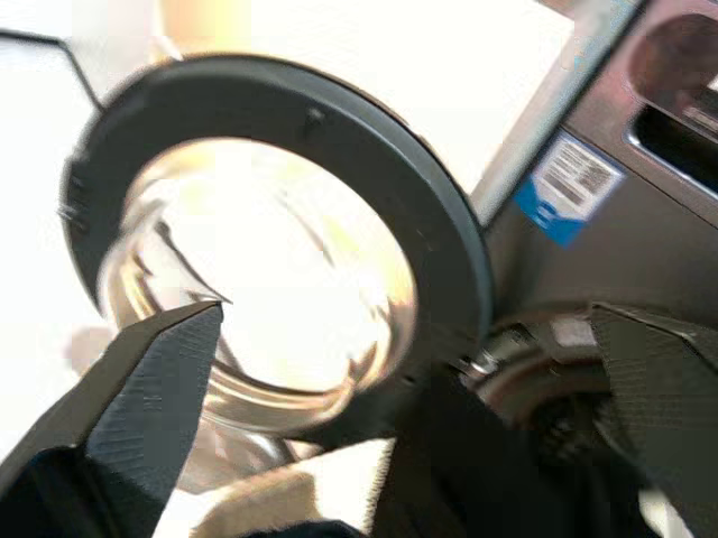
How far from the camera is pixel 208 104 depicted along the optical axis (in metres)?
0.320

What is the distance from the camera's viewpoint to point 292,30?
55.1cm

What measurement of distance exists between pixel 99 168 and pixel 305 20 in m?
0.304

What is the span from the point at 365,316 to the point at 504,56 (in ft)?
0.791

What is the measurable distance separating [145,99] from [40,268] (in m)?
0.643

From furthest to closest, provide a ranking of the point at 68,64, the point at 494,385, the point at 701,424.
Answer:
the point at 68,64 → the point at 494,385 → the point at 701,424

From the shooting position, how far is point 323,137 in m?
0.312

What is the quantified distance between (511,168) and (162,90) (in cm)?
28.2

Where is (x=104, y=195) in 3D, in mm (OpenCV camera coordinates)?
(-229, -71, 399)

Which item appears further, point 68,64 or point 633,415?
point 68,64

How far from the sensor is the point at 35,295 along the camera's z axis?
760 millimetres

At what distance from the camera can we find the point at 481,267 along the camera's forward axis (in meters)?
0.344

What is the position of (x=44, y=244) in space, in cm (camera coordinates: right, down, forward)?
(-60.5, -5.6, 84.5)

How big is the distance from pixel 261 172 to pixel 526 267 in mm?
242

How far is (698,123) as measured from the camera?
28.3 cm

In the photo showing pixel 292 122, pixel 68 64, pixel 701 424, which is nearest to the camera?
pixel 701 424

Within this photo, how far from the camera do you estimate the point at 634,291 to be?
33.1 centimetres

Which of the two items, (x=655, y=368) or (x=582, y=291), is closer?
(x=655, y=368)

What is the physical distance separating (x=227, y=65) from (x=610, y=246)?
31.6 centimetres

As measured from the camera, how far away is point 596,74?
1.041 feet

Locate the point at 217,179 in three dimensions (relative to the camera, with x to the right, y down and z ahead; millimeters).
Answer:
(-107, -72, 337)

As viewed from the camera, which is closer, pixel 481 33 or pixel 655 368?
pixel 655 368

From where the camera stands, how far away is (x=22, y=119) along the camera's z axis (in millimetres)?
1087
